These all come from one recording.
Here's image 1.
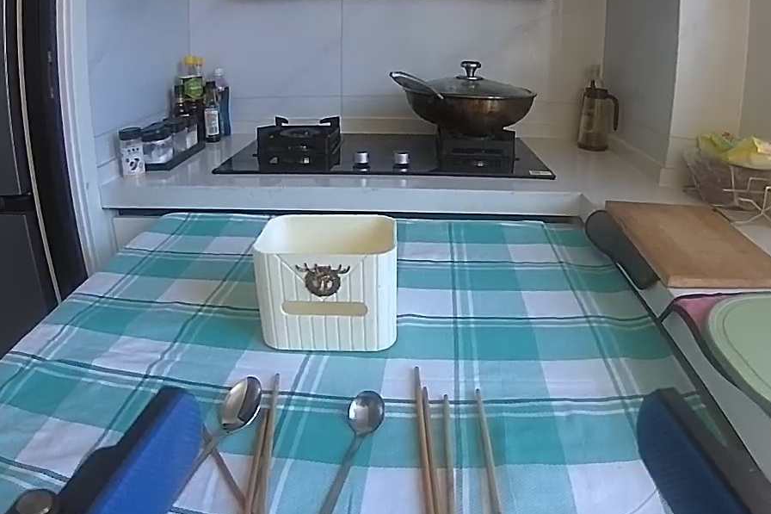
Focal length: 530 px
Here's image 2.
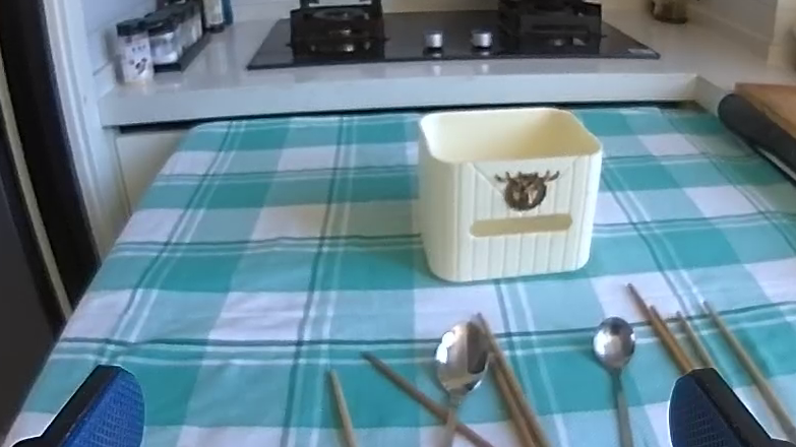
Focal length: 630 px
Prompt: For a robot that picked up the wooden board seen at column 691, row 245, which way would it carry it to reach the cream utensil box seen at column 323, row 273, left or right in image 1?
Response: left

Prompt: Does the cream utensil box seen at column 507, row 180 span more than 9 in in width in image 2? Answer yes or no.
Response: no

